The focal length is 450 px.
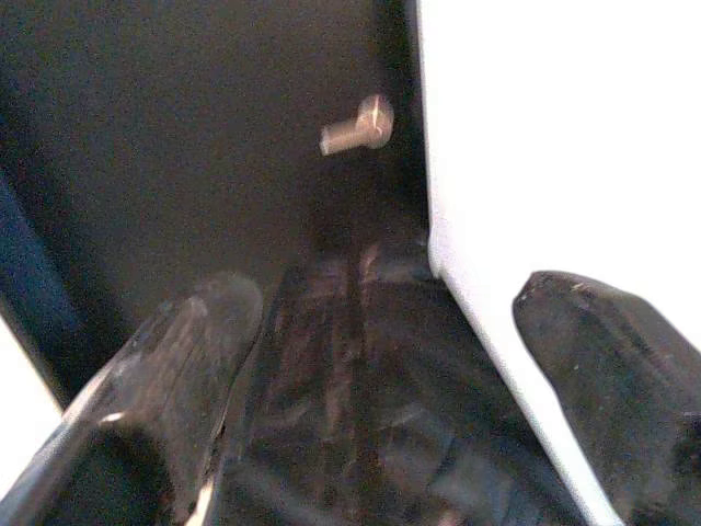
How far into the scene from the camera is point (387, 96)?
77.1 cm

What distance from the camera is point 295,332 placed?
1.548 ft

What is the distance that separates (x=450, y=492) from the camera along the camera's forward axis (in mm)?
268

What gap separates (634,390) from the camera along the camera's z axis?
65mm

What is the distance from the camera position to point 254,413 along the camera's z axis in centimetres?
36.9

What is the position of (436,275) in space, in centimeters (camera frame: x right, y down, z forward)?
(9.5, 1.6, 50.9)

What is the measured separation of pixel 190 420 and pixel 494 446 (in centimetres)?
27.2

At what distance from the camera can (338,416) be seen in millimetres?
346

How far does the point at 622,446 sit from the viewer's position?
0.068 metres

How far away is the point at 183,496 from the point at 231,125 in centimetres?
80.0

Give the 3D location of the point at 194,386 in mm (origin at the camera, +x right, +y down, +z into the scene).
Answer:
(-25, 19, 68)

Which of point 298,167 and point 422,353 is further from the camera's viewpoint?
point 298,167

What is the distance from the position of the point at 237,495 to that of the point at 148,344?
0.919 feet

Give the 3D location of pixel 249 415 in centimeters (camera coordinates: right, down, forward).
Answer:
(-8.9, 13.0, 37.0)

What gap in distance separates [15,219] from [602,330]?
993 mm

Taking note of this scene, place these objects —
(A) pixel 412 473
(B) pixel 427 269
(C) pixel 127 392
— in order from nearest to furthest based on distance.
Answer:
(C) pixel 127 392, (A) pixel 412 473, (B) pixel 427 269

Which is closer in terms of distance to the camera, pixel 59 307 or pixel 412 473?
pixel 412 473

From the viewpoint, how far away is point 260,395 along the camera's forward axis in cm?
39.0

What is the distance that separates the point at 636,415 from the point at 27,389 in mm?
1063

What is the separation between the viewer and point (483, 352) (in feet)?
1.239

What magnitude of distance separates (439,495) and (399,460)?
0.038 meters

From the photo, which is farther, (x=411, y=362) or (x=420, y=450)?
(x=411, y=362)

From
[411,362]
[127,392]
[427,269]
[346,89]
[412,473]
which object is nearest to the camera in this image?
[127,392]
